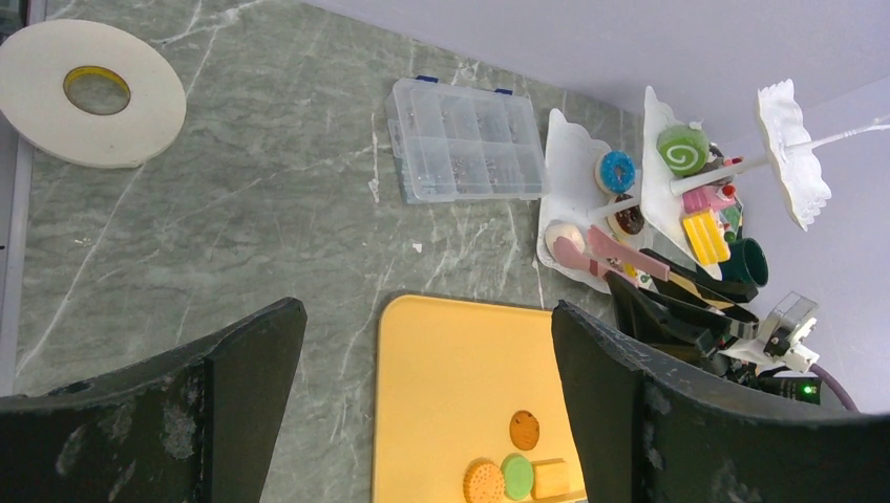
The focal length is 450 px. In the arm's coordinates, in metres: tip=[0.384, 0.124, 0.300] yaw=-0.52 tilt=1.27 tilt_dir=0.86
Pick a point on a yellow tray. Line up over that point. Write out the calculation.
Yellow tray: pixel (468, 371)
Spot straight below the gripper: (254, 366)
Error right in the image ≈ 0.222 m
Error up in the image ≈ 0.007 m
Image right, in the arm's axes = (cos(yaw), sin(yaw)) = (cos(-0.52), sin(-0.52)) = (0.868, -0.497)
Image up, in the arm's axes = (-sin(yaw), cos(yaw)) = (0.497, 0.868)
Move = error right × image right + error up × image up = 0.222 × (0.868, -0.497) + 0.007 × (0.497, 0.868) = (0.196, -0.104) m
Target = tip + move = (0.384, 0.124) + (0.196, -0.104) = (0.580, 0.020) m
Length of the move = √(0.196² + (-0.104)²) = 0.222 m
Lined up to begin with (within 0.02 m)? 0.222 ≥ 0.02, so no
